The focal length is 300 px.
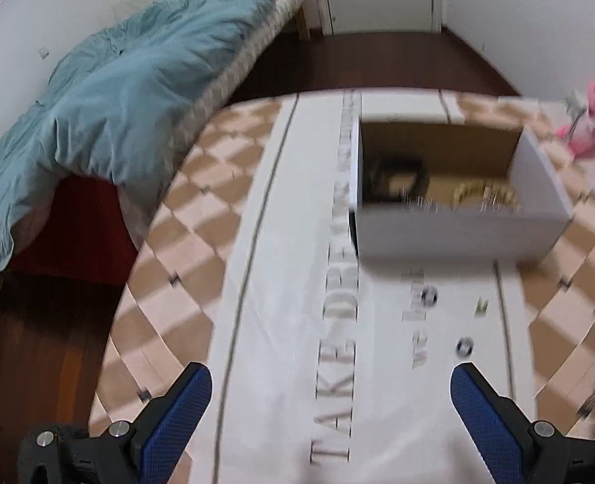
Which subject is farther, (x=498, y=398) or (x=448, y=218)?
(x=448, y=218)

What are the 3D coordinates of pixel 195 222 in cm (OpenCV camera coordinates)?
(-11.7, -2.4, 33.3)

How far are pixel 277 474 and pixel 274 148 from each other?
0.359 m

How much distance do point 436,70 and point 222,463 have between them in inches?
72.27

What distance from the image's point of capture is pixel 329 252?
0.271 meters

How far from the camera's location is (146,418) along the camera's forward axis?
0.233ft

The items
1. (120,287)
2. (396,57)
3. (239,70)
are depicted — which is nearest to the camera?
(239,70)

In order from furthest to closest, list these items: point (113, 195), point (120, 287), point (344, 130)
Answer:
point (120, 287) > point (113, 195) > point (344, 130)

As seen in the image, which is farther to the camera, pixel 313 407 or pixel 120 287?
pixel 120 287

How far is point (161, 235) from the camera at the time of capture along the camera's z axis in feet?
1.104

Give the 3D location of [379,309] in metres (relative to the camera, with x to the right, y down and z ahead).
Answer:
(0.065, 0.053, 0.230)

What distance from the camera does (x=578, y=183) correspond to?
0.255m

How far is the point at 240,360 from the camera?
22.9 centimetres

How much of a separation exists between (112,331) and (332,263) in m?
0.243

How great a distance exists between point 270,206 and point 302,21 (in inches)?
86.79

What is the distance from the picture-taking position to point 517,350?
18.0cm

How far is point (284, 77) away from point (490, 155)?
156.5cm

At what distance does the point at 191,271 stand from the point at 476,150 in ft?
1.045

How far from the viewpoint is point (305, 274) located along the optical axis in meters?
0.263

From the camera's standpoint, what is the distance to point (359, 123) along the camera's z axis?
27.0 centimetres

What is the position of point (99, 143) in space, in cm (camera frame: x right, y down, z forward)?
(-29.4, -15.3, 36.3)

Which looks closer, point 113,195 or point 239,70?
point 113,195

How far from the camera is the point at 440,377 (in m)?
0.187
